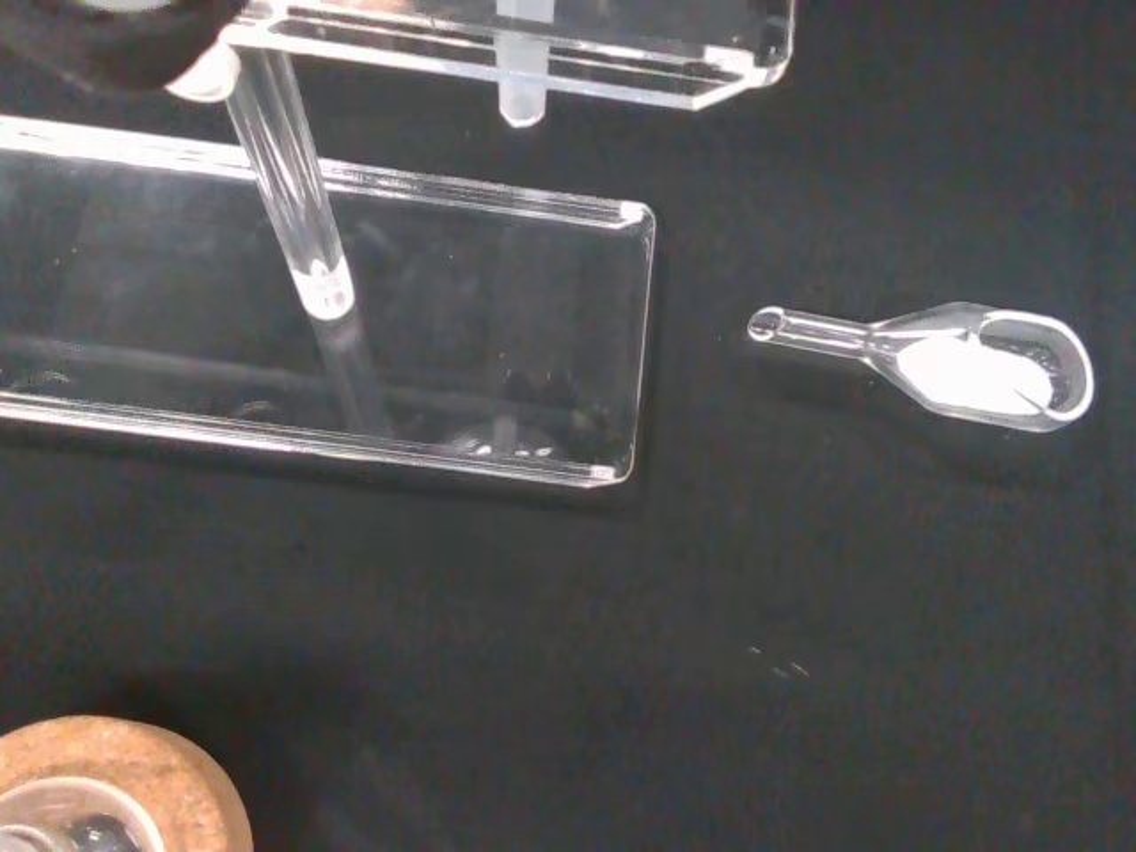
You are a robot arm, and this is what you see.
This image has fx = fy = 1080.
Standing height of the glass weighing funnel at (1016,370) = 1.0 inches
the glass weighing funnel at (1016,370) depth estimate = 13.3 inches
